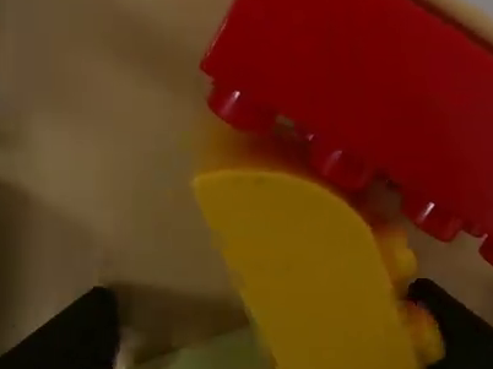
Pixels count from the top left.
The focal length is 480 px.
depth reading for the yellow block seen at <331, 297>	7.1 centimeters
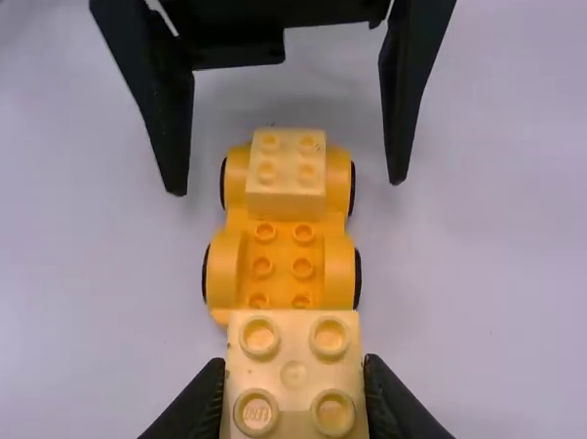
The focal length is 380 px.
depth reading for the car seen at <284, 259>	15.3 centimeters
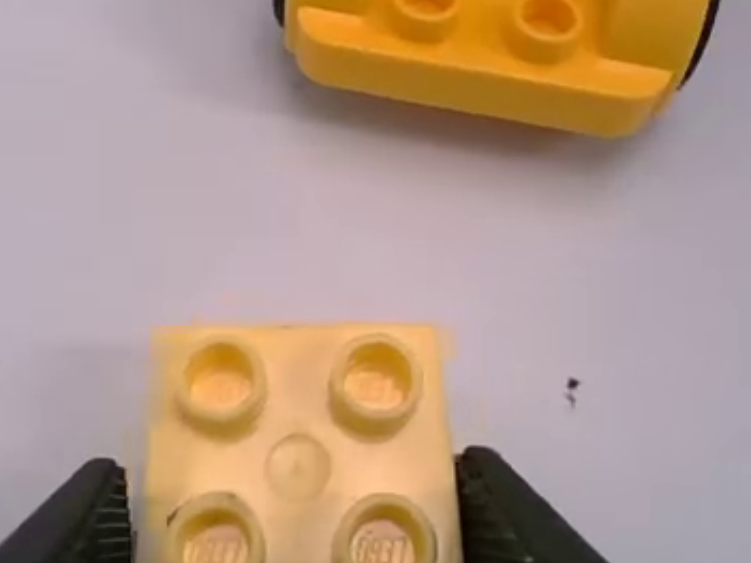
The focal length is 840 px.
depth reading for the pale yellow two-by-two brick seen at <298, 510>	8.3 centimeters
